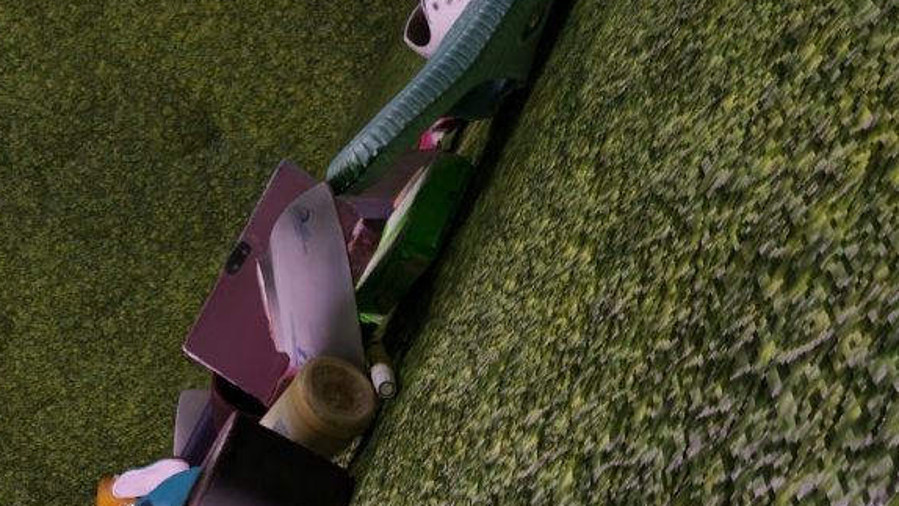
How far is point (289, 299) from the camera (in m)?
1.10
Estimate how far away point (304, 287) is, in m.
0.94
